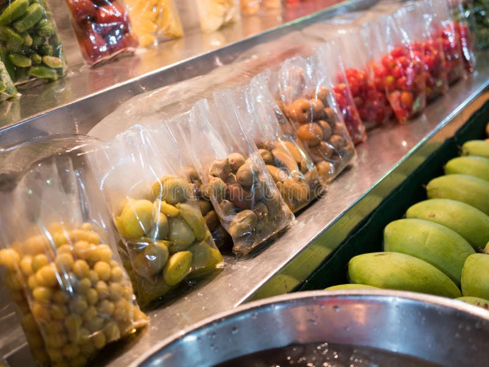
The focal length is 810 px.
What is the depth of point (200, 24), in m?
1.642
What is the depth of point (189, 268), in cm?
105.7
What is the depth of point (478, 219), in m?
1.260
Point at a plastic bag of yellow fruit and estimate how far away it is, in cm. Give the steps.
Location: (155, 213)
Edges: (129, 129), (178, 286)
Size in the image = √((178 - 129)² + (286 - 129)²) = 164 px
Actual size ≈ 21.3 cm
Depth = focal length · actual size / size in the image = 810 · 21.3 / 164 = 105.2 cm
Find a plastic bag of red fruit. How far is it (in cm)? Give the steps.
Location: (397, 65)
Edges: (377, 14), (414, 115)
Size in the image = √((414 - 377)² + (115 - 14)²) = 108 px
Actual size ≈ 21.7 cm
Depth = focal length · actual size / size in the image = 810 · 21.7 / 108 = 162.8 cm
